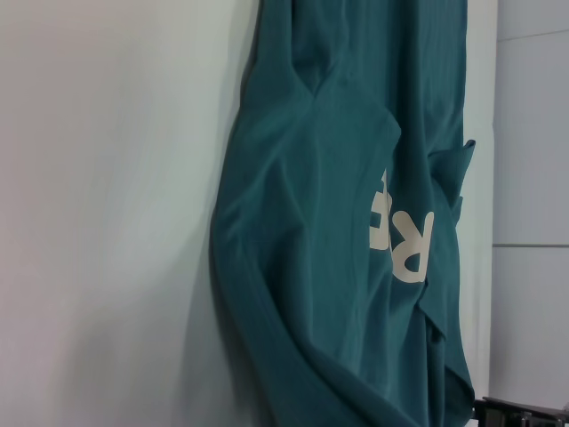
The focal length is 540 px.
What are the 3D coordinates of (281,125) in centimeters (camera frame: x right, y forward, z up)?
(0.1, 22.1, 3.7)

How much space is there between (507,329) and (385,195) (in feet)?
2.16

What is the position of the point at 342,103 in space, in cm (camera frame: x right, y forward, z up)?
(3.1, 26.2, 5.5)

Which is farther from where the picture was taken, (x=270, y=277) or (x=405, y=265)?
(x=405, y=265)

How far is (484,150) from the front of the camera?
0.83 m

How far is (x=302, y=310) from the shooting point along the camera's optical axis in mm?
212

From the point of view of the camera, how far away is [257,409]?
0.23 meters

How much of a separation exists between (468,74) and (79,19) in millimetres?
654

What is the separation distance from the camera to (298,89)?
0.751 feet

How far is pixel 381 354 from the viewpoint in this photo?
33.1cm

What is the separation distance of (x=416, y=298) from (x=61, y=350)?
0.951 feet

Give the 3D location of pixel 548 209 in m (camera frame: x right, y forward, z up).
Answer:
(0.442, 0.899, 0.013)

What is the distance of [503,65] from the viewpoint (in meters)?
0.99

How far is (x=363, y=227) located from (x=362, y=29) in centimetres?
12.2

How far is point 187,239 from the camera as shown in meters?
0.19

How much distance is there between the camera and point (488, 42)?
2.933 feet

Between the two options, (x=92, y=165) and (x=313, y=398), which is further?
(x=313, y=398)

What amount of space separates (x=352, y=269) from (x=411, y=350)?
15.0 cm

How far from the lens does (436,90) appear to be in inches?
20.47

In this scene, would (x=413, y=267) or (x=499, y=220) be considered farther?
(x=499, y=220)

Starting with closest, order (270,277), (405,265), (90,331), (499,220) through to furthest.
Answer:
(90,331)
(270,277)
(405,265)
(499,220)

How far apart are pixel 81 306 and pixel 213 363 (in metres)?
0.07

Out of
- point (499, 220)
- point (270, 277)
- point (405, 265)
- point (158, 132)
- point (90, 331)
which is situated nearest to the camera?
point (90, 331)
